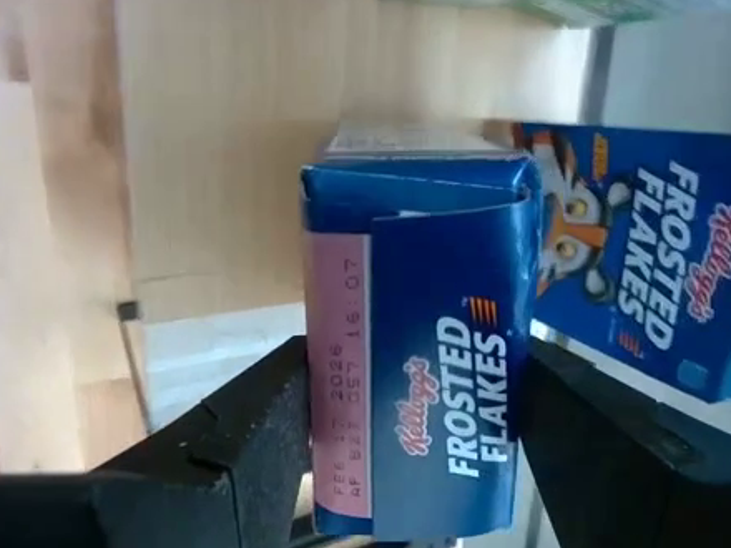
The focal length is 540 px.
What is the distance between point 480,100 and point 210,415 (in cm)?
19.0

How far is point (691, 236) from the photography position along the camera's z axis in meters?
0.151

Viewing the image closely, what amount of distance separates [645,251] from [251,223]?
0.130m

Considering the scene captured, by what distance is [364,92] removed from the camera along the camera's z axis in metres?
0.199

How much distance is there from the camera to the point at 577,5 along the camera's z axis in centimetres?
19.4

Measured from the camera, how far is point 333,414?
0.094 meters

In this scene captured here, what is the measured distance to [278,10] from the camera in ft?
0.580

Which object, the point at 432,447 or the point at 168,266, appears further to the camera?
the point at 168,266

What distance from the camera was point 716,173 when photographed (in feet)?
0.476

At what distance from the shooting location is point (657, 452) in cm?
6.1

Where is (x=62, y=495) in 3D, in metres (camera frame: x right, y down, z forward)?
(-0.019, 0.014, 0.035)

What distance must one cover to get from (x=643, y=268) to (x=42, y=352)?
0.311m

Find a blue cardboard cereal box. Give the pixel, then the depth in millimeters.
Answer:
(417, 336), 89 millimeters

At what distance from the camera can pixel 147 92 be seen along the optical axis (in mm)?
166

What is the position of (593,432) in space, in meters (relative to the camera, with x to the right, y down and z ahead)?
(0.031, 0.022, 0.074)

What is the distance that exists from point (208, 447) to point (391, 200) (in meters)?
0.044

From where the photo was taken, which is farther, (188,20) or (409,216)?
(188,20)

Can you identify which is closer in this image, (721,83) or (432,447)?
(432,447)
